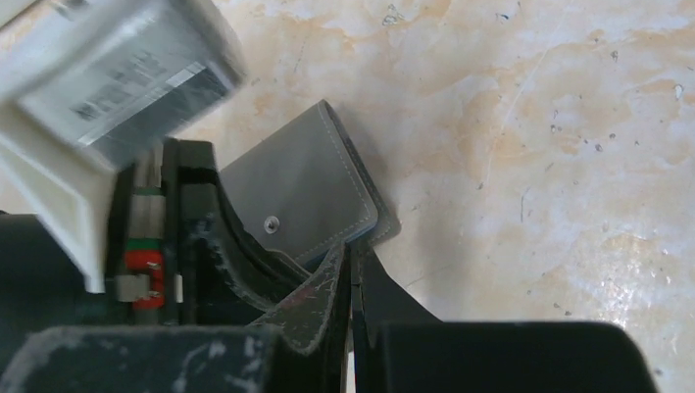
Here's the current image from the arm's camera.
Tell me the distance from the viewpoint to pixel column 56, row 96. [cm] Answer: 9.0 cm
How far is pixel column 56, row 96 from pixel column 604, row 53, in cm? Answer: 20.8 cm
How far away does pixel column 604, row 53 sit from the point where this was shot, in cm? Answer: 18.7 cm
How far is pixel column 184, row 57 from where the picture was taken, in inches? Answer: 3.6 in
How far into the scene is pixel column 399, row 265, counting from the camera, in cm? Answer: 21.6 cm
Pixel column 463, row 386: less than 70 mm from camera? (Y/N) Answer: Y
